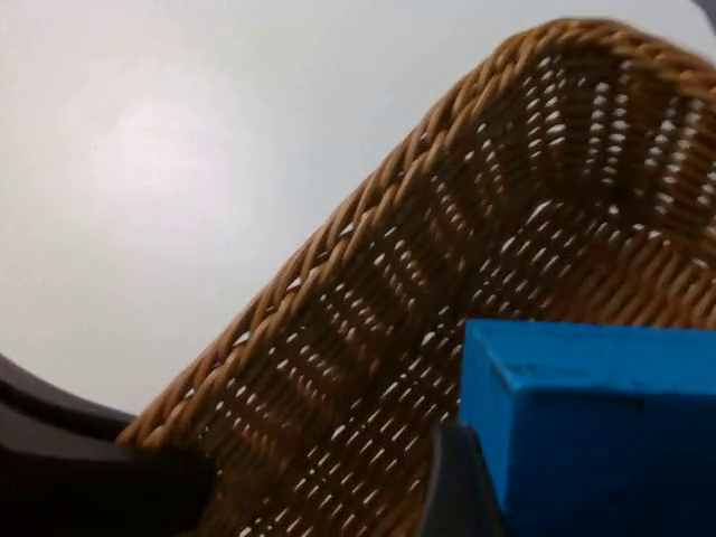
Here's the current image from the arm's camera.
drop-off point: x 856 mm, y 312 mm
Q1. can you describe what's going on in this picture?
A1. a brown wicker basket sits on a shiny white surface, seen from above. a blue block is in front of it at the lower right, close to the camera, with dark gripper parts along the bottom and left edges.

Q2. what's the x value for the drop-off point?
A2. the x value for the drop-off point is 856 mm.

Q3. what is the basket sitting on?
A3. a white surface

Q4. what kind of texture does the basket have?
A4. woven, with small gaps

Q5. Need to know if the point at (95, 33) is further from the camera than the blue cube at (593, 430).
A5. yes

